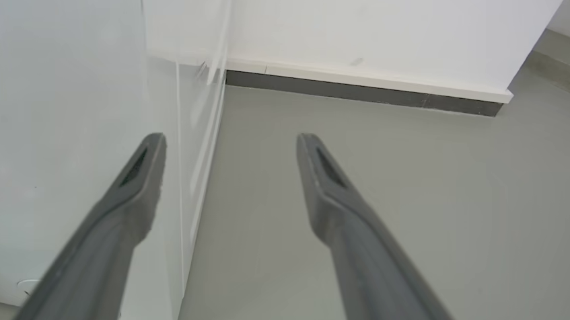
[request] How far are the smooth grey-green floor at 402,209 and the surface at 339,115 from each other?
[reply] The vector from the smooth grey-green floor at 402,209 to the surface at 339,115 has a length of 26.7 cm.
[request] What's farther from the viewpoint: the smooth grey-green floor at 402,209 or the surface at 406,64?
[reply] From the camera's viewpoint, the farther of the smooth grey-green floor at 402,209 and the surface at 406,64 is the surface at 406,64.
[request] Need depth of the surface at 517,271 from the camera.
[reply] The depth of the surface at 517,271 is 59.8 cm.
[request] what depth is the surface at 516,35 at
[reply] The scene depth at the surface at 516,35 is 76.2 cm.
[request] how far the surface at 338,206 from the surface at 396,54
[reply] The segment joining the surface at 338,206 and the surface at 396,54 has a length of 77.5 cm.
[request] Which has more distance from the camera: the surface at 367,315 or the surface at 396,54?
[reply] Between the surface at 367,315 and the surface at 396,54, the one that lies farther from the camera is the surface at 396,54.
